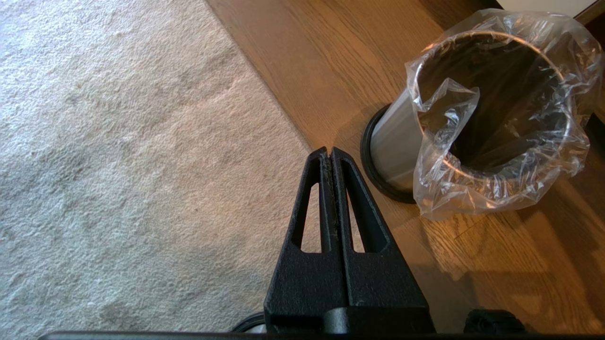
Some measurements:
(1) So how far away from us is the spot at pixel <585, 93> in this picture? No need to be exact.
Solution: 36 centimetres.
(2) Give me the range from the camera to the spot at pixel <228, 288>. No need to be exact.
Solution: 65 centimetres.
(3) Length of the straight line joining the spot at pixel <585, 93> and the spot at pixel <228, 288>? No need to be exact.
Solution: 66 centimetres.
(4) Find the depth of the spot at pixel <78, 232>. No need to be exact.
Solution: 67 centimetres.
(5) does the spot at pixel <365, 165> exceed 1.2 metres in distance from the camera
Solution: Nope.
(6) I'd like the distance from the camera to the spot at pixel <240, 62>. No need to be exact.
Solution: 72 centimetres.
